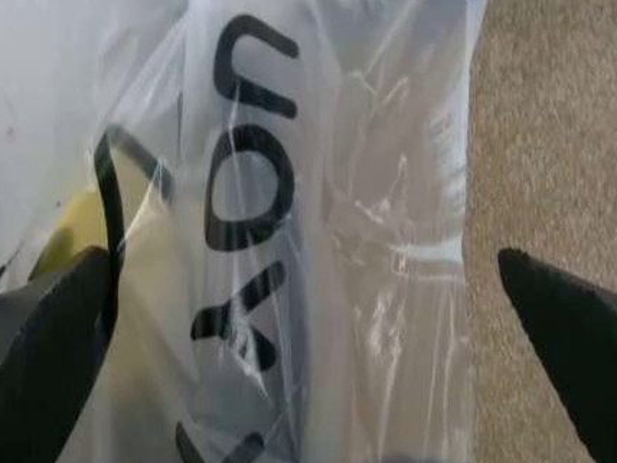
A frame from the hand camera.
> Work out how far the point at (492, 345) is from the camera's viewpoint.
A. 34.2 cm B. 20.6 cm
A
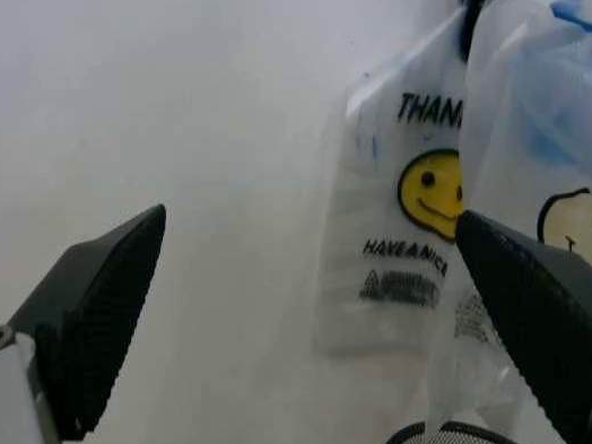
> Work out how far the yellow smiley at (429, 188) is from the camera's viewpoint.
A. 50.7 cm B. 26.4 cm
A
